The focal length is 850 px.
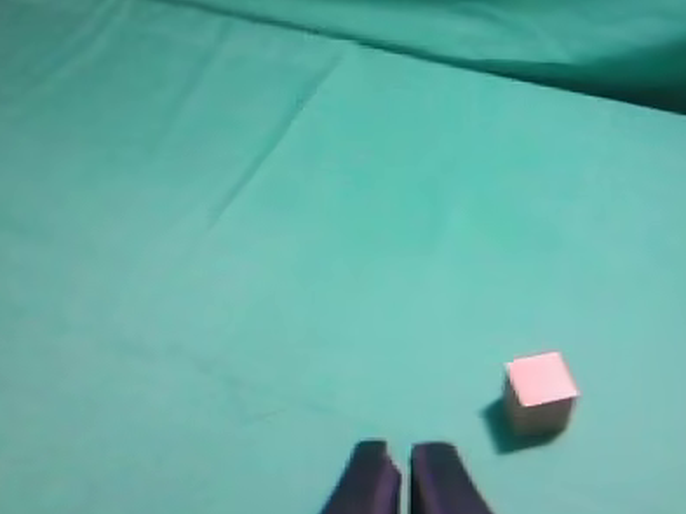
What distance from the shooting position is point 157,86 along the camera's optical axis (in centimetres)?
71.8

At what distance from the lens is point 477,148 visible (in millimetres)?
626

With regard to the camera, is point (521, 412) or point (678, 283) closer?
point (521, 412)

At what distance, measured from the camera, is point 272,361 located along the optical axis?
0.500 m

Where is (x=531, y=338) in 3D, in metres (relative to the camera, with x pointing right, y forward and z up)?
(0.111, 0.495, -0.048)

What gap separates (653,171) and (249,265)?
0.291 meters

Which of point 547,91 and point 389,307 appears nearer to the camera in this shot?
point 389,307

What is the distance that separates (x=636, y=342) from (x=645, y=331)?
0.010 m

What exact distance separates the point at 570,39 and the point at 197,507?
0.447 meters

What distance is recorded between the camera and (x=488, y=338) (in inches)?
19.59

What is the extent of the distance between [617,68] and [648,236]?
17.2 centimetres

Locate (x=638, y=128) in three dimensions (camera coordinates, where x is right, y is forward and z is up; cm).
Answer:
(22.2, 62.9, 9.7)

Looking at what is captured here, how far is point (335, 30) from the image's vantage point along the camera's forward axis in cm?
75.5

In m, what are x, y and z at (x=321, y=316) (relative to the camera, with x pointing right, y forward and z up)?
(-0.013, 0.522, -0.036)

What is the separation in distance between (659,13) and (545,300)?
0.253 metres

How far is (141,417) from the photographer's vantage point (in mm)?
480

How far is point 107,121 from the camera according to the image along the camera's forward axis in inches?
27.11

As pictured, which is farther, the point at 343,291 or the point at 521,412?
the point at 343,291

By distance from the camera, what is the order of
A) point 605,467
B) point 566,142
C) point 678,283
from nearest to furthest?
point 605,467 < point 678,283 < point 566,142

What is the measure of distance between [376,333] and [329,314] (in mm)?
33

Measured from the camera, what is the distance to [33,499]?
1.472 ft

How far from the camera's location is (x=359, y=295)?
531 mm

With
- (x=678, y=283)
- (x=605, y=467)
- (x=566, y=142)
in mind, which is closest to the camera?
(x=605, y=467)
